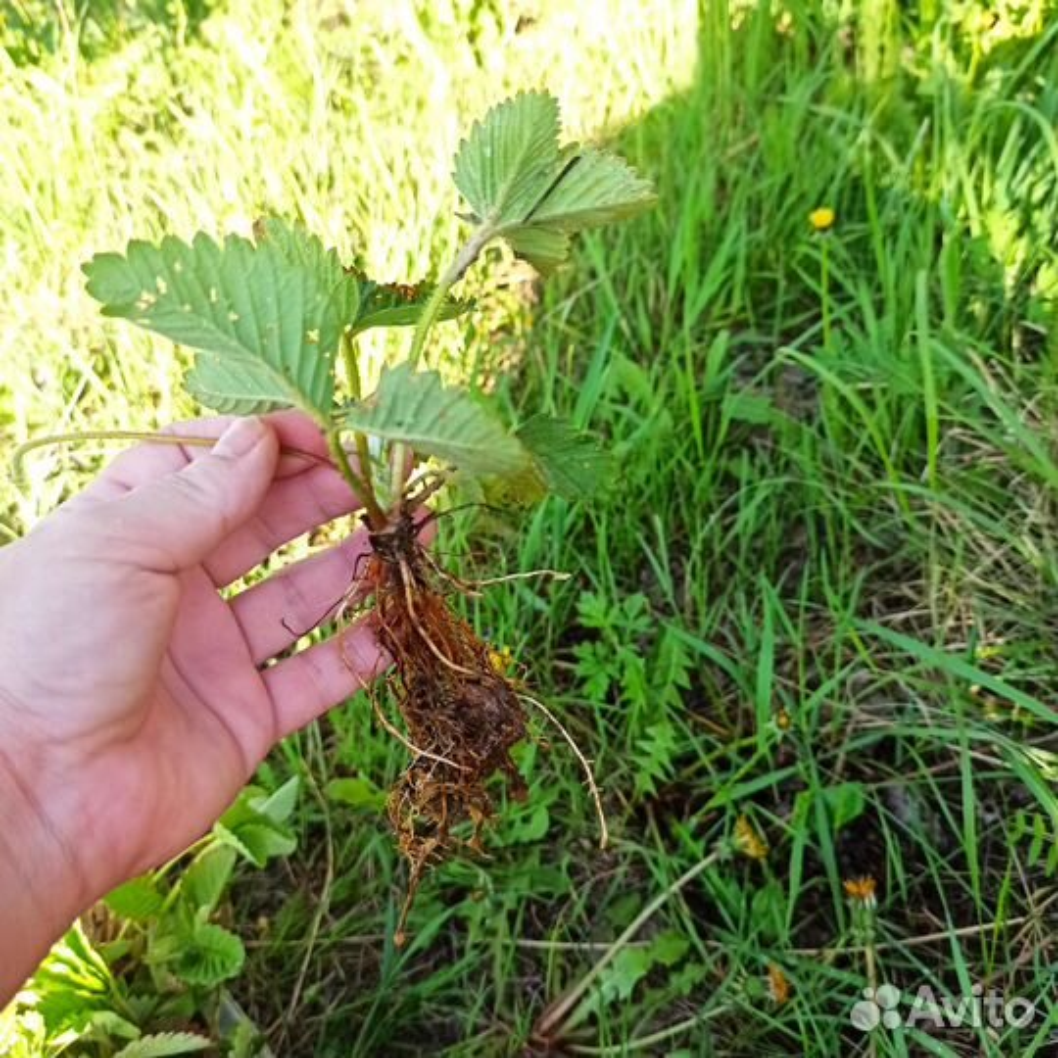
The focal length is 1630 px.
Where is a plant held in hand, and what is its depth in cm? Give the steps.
Position in the image: (296, 363)
Opposite edges: (449, 845), (473, 128)
Apparent span = sqrt((473 - 449)**2 + (845 - 128)**2) = 717 px
Actual span ~ 17.4 cm
Distance from the camera = focal length * actual span / apparent span = 1630 * 17.4 / 717 = 39.6 cm
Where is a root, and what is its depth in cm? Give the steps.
Position in the image: (445, 706)
Opposite edges: (406, 502), (469, 847)
Apparent span = sqrt((469 - 406)**2 + (847 - 502)**2) = 351 px
Actual span ~ 9.2 cm
Distance from the camera = focal length * actual span / apparent span = 1630 * 9.2 / 351 = 42.7 cm
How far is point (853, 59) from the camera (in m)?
0.61
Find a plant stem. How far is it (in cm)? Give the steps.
Position in the image: (430, 322)
Opposite edges: (392, 498), (482, 222)
Apparent span = sqrt((482 - 392)**2 + (498 - 222)**2) = 290 px
Actual span ~ 7.1 cm
Distance from the camera = focal length * actual span / apparent span = 1630 * 7.1 / 290 = 39.9 cm
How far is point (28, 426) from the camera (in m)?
0.59
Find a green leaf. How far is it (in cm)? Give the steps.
Position in the image: (240, 312)
Opposite edges: (89, 263), (336, 345)
Apparent span = sqrt((336 - 89)**2 + (345 - 263)**2) = 260 px
Actual span ~ 5.9 cm
Distance from the camera = focal length * actual span / apparent span = 1630 * 5.9 / 260 = 37.0 cm
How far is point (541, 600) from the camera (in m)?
0.50
